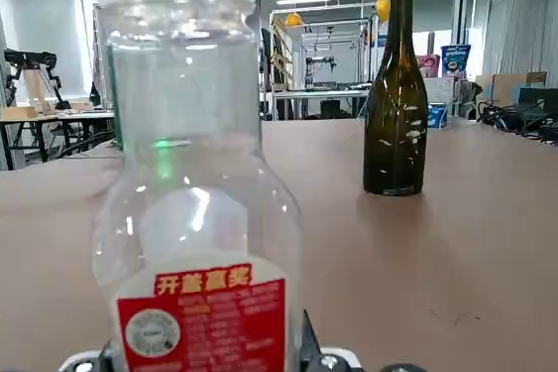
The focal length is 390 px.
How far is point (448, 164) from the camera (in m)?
0.739
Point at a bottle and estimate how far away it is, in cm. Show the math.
Pixel: (395, 127)
Edge pixels: (372, 84), (424, 86)
Size in the image = √((424 - 372)² + (86 - 84)²) = 52 px
Real size ≈ 7.0 cm
Depth = focal length × real size / size in the image = 390 × 7.0 / 52 = 52.5 cm
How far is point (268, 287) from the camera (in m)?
0.102
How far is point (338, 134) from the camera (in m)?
1.225
